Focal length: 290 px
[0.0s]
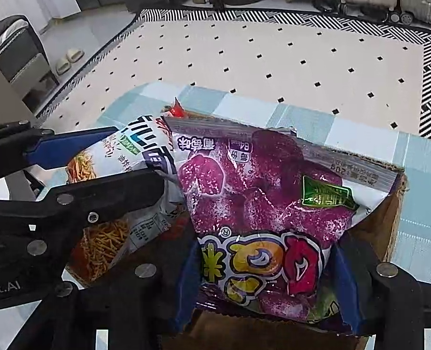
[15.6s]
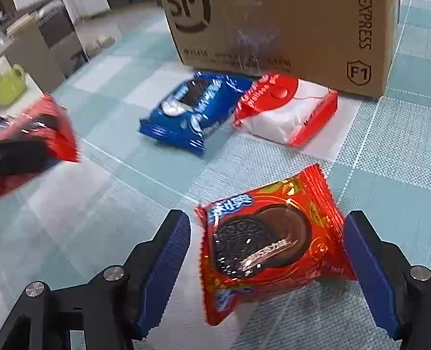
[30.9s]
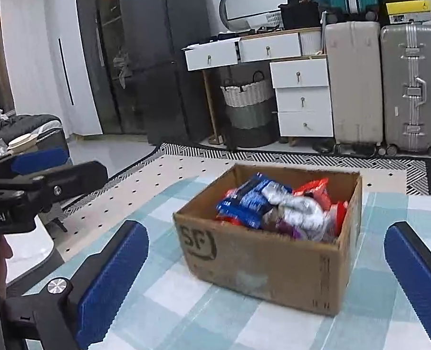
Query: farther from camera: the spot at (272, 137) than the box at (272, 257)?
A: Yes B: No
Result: A
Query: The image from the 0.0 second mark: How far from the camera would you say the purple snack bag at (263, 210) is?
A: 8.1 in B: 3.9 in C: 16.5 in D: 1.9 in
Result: B
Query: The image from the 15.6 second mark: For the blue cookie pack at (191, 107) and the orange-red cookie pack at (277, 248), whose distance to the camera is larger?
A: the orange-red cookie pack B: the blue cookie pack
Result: B
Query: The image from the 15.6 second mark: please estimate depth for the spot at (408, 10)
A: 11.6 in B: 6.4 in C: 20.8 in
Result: A
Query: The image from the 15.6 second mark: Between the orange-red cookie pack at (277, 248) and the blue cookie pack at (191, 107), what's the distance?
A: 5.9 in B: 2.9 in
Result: A
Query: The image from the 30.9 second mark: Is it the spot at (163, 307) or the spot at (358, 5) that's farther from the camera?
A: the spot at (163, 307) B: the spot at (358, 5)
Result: B
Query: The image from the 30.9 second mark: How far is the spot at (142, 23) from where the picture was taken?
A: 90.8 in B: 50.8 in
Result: A
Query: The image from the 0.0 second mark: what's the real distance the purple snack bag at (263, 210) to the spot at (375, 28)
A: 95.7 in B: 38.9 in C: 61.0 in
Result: C
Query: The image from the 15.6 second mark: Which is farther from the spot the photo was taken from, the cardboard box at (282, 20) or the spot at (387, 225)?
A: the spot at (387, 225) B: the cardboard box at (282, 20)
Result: B
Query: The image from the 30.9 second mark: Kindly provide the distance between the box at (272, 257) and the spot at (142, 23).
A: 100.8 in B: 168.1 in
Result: A
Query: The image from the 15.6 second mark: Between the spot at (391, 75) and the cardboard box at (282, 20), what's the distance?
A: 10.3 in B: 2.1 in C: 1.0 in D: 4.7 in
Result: D
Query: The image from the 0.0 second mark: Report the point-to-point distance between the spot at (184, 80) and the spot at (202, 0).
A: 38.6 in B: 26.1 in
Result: A
